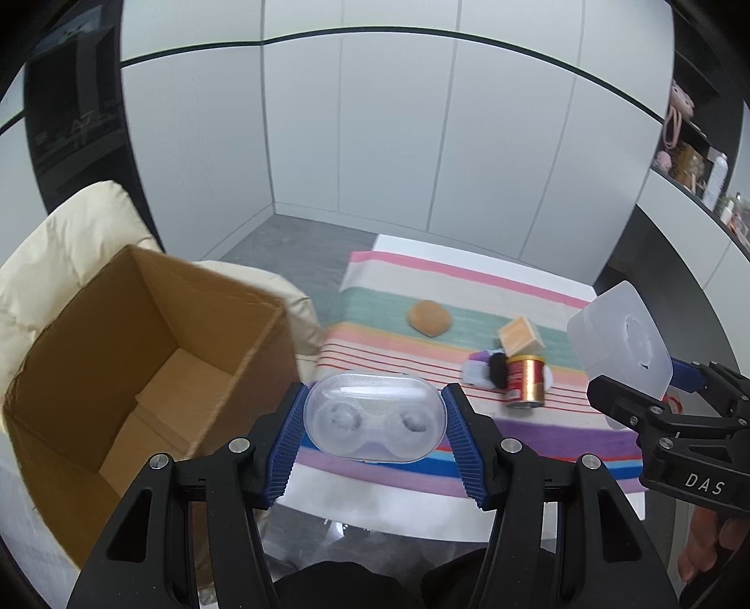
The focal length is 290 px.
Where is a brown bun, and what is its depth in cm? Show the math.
Location: (429, 318)
Edges: (412, 305), (447, 332)
Size in the image = sqrt((447 - 412)^2 + (332 - 305)^2) = 44 px
Actual size ≈ 6.8 cm
Depth = focal length * actual size / size in the image = 290 * 6.8 / 44 = 44.8 cm
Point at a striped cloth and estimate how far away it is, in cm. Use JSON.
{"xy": [422, 291], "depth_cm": 49.8}
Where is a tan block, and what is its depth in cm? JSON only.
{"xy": [519, 335], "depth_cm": 37.5}
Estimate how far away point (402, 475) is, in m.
0.29
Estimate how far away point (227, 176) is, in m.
1.10
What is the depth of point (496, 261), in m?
0.58
